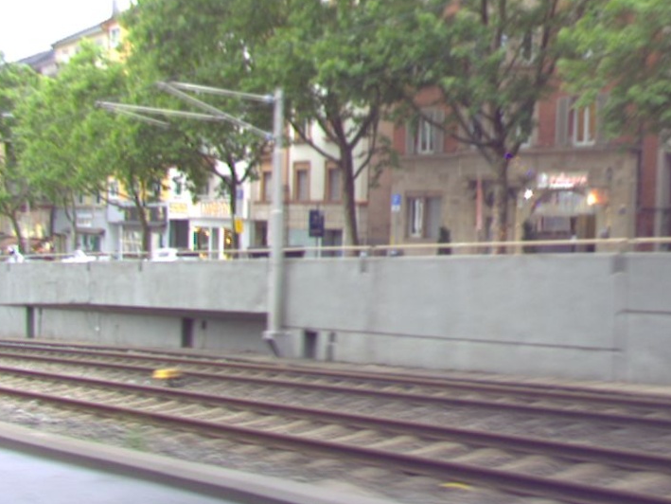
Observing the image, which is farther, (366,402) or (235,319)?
(235,319)

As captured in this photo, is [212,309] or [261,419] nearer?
[261,419]

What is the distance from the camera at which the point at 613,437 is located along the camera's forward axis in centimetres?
1024

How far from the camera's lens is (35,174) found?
67887 millimetres

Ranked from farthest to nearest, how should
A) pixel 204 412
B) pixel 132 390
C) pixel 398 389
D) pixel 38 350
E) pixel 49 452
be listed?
1. pixel 38 350
2. pixel 132 390
3. pixel 398 389
4. pixel 204 412
5. pixel 49 452

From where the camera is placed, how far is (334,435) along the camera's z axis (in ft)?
38.2

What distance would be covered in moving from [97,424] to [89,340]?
714 inches

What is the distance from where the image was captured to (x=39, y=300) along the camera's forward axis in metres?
33.2

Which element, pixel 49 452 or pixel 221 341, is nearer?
pixel 49 452

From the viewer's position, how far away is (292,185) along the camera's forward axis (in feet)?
180

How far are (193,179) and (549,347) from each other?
40684 millimetres

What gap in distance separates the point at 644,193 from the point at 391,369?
19944 mm

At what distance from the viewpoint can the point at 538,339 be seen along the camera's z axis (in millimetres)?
15424

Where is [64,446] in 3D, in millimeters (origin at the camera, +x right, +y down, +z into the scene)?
(-2777, 2008, 10701)

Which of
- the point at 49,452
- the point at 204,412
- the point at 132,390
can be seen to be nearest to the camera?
the point at 49,452

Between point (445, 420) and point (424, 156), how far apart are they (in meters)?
35.8

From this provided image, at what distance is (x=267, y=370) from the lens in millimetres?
21422

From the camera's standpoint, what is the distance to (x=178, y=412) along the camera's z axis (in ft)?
48.5

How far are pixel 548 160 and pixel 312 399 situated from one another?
993 inches

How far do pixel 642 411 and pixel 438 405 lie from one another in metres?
3.68

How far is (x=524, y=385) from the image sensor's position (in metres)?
15.7

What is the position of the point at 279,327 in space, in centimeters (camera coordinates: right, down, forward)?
(-116, 163, 2158)

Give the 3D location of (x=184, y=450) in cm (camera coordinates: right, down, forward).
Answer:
(-166, 220, 1124)
